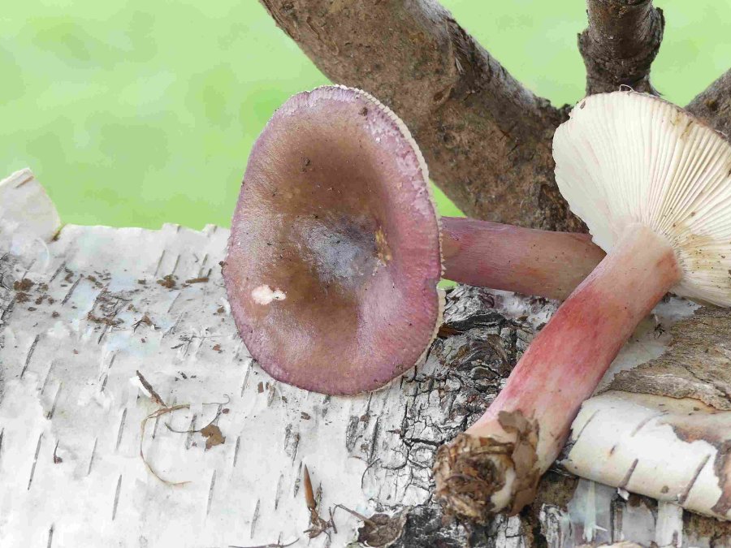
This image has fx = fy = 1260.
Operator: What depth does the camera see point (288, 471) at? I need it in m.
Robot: About 0.266 m
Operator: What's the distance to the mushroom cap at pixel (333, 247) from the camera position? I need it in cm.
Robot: About 28.5 cm
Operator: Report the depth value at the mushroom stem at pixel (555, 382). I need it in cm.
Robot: About 26.5 cm
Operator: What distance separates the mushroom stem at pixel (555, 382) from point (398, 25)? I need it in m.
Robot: About 0.098 m
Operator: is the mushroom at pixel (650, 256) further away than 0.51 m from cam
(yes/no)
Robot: No
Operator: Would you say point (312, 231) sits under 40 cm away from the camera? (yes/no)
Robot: Yes
